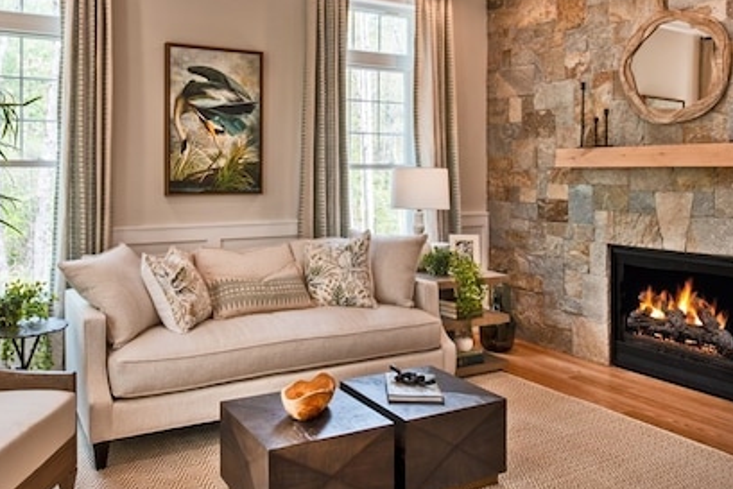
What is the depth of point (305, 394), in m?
2.506
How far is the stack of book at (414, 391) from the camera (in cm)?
270.3
